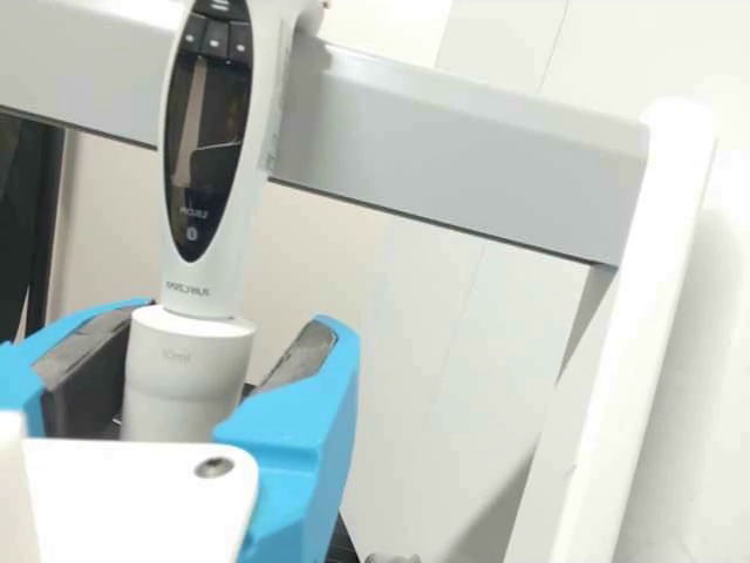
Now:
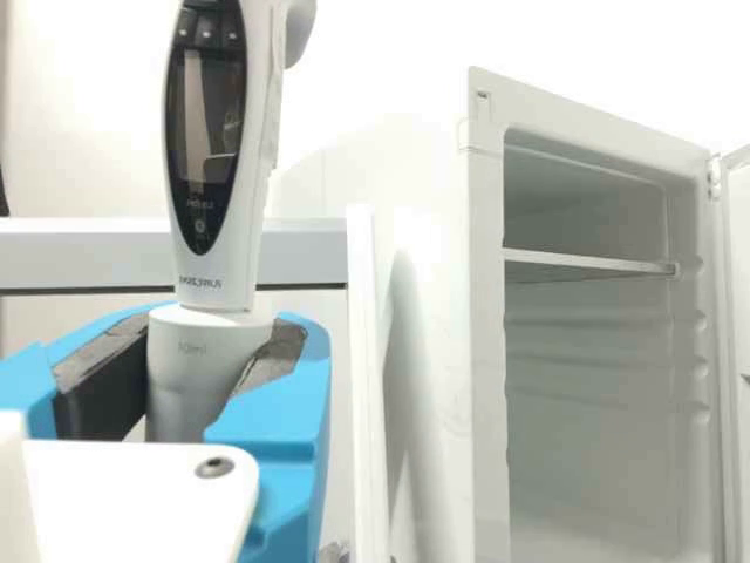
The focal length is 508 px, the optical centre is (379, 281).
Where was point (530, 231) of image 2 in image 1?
out of view
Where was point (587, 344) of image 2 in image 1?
out of view
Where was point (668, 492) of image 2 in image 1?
out of view
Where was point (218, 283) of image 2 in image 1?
moved
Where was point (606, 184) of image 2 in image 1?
out of view
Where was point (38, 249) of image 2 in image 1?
[61, 41]
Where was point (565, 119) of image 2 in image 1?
out of view
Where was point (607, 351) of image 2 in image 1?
out of view
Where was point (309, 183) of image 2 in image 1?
[524, 24]
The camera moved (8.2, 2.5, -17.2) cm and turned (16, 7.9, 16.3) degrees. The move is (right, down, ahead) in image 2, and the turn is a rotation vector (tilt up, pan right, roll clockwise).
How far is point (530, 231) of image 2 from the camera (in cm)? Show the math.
In image 1: out of view, so can't triangulate
Estimated depth ~ 64.8 cm
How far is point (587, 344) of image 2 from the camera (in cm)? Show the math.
In image 1: out of view, so can't triangulate
Estimated depth ~ 58.4 cm
